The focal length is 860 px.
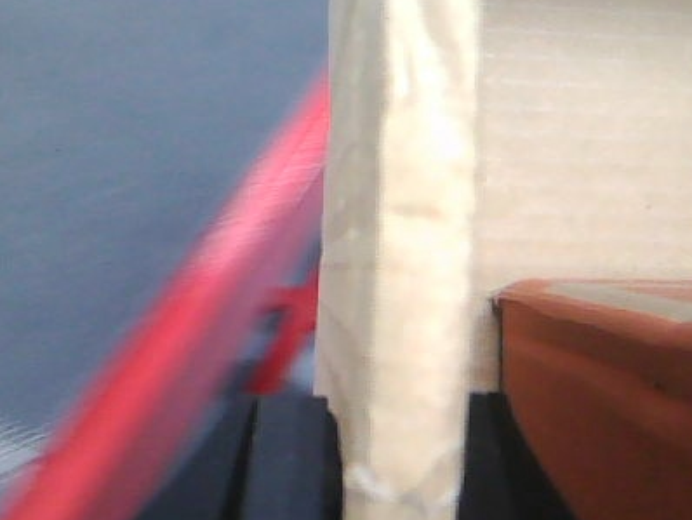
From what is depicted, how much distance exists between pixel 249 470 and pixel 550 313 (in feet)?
0.247

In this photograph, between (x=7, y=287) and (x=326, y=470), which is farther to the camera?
(x=7, y=287)

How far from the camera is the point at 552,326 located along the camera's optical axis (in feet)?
0.489

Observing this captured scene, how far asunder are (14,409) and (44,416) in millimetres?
16

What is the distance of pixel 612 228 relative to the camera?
263 millimetres

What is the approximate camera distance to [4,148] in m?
0.561

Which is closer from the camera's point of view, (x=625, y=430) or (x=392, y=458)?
(x=392, y=458)

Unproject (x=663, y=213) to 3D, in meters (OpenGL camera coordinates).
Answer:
(0.100, 0.015, -0.268)

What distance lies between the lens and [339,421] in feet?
0.315

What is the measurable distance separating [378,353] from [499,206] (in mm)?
212

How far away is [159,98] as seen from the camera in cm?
60.2

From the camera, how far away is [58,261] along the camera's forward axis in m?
0.520

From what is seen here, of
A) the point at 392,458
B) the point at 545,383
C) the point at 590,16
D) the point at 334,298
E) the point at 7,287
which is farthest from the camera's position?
the point at 7,287

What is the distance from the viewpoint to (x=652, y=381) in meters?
0.134

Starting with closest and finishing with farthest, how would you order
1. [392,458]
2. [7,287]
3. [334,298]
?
[392,458] < [334,298] < [7,287]

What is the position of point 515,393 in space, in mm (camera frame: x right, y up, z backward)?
(46, -36, -234)

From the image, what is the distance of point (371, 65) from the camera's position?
98 mm

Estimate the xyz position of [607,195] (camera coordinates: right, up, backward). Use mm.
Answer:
(81, 20, -264)

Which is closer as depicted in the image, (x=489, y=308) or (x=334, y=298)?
(x=334, y=298)

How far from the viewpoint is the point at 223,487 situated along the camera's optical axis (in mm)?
89

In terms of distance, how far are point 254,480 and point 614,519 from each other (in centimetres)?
9.1

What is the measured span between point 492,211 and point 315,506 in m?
0.227
